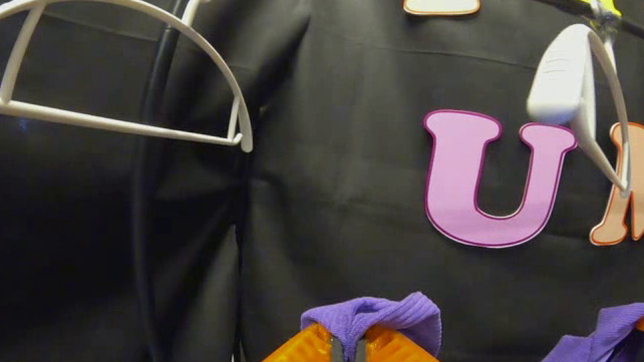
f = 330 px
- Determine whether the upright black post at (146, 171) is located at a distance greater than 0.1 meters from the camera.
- yes
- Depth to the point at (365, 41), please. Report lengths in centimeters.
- 59.1 centimeters
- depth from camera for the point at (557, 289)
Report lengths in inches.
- 20.2 inches
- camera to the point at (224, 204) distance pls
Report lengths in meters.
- 0.579 meters
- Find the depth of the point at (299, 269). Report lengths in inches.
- 24.5 inches
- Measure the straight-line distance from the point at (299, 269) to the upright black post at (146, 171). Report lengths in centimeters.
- 46.1 centimeters
